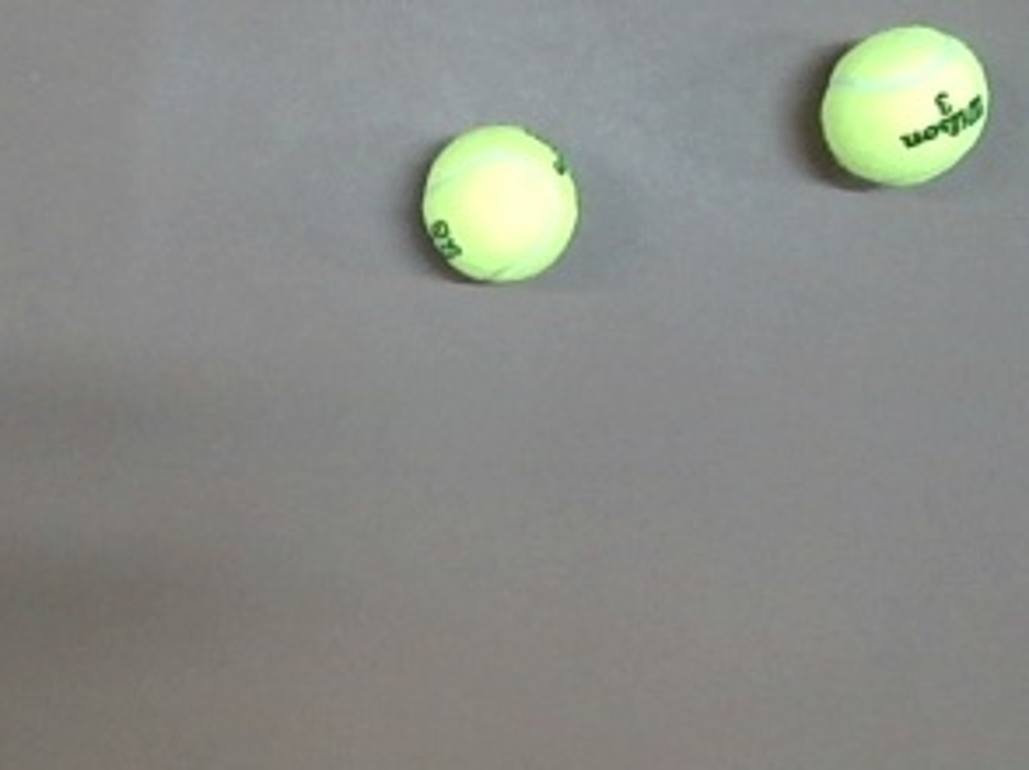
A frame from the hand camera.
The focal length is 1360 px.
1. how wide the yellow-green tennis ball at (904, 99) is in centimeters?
approximately 7 cm
